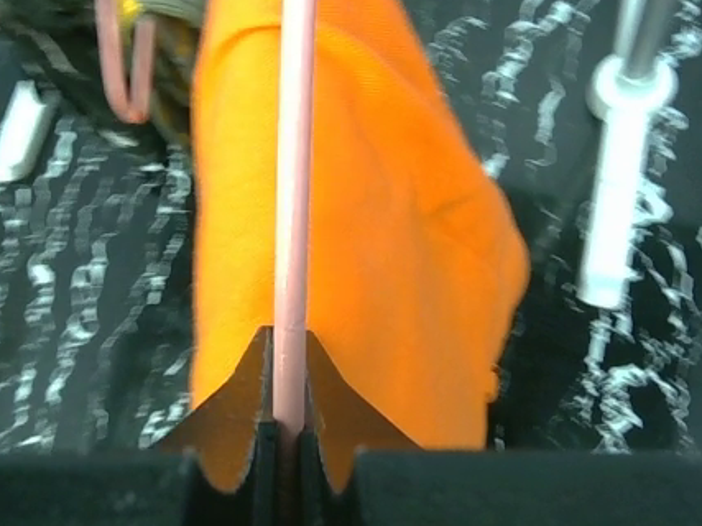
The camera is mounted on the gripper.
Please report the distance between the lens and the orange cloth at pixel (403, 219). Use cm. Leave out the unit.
20.3

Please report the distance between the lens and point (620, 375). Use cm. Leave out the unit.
50.1

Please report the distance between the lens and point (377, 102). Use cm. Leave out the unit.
20.5

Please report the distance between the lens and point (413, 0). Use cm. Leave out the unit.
62.3

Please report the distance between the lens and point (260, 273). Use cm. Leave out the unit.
15.7

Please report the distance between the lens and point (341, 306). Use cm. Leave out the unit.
16.8

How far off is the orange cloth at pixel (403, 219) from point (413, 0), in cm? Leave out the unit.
48.5

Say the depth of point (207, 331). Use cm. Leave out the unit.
16.0

